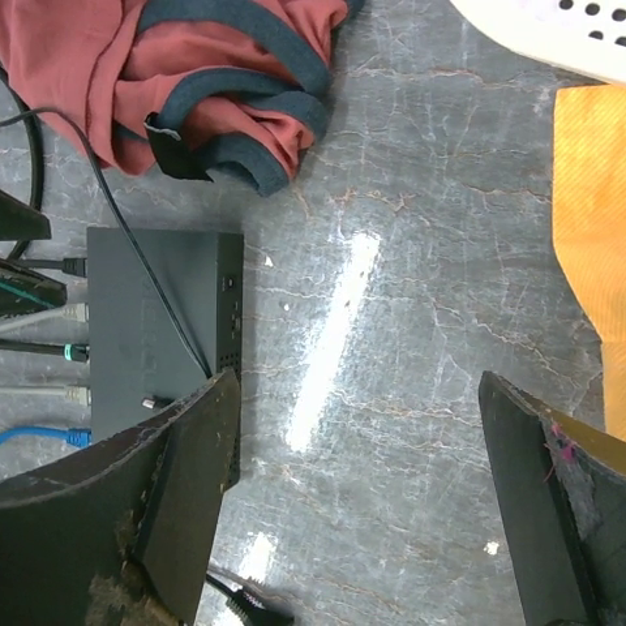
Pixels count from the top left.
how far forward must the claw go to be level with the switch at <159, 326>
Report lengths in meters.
0.113 meters
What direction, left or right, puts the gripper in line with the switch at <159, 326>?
left
